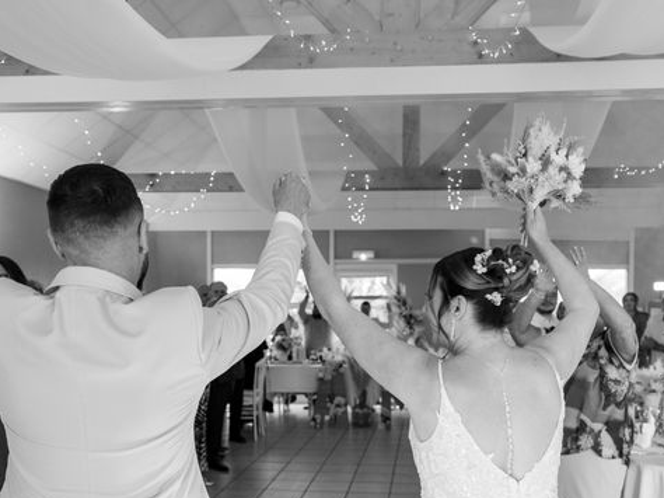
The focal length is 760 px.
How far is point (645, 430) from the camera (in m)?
3.910
